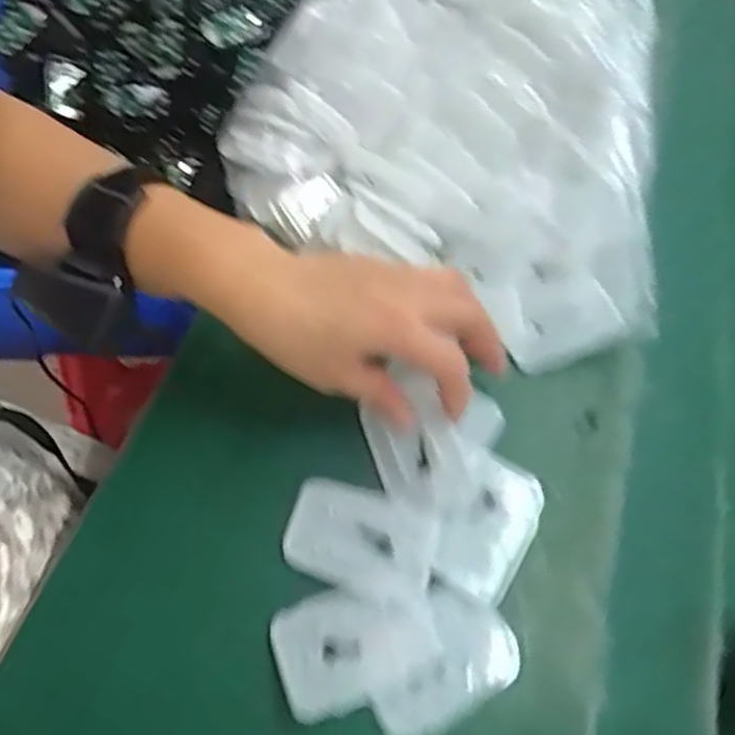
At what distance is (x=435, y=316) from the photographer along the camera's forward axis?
35.1cm

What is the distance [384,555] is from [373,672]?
0.050 metres

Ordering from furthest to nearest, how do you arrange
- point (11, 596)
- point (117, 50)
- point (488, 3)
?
point (117, 50) > point (488, 3) > point (11, 596)

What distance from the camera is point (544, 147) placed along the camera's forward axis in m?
0.444

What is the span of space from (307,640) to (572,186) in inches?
11.93

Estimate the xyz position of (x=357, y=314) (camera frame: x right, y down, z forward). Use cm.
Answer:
(-0.6, -2.6, 32.9)

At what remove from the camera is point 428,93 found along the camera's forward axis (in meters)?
0.450

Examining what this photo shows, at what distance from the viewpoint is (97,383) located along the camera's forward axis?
93.7 cm

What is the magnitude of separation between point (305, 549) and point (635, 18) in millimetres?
449

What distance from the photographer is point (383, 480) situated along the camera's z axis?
0.373 m

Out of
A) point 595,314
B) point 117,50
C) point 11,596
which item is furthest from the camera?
point 117,50

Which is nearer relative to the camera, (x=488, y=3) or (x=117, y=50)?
(x=488, y=3)

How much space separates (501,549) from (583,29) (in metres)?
0.343

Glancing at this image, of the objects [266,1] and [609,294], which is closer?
[609,294]

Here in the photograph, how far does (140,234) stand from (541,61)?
0.957ft

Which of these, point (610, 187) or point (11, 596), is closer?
point (11, 596)

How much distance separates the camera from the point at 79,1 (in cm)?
69.4

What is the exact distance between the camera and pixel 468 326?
36.7cm

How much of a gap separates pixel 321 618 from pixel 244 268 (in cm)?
16.3

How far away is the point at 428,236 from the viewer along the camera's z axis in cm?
42.6

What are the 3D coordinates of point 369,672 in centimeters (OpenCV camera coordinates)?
(-0.2, 13.0, 32.6)

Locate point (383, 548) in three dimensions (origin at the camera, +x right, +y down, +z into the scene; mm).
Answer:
(5, 85, 352)

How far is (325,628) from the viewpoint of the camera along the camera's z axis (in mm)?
333
